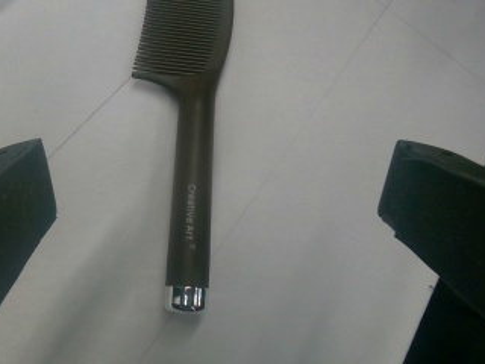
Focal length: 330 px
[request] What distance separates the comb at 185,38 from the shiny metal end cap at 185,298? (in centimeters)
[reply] ~13.7 cm
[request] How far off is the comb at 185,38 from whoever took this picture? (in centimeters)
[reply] ~18.4 cm
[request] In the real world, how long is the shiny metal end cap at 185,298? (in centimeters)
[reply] ~1.6 cm
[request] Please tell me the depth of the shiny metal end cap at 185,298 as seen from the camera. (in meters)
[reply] ~0.138 m
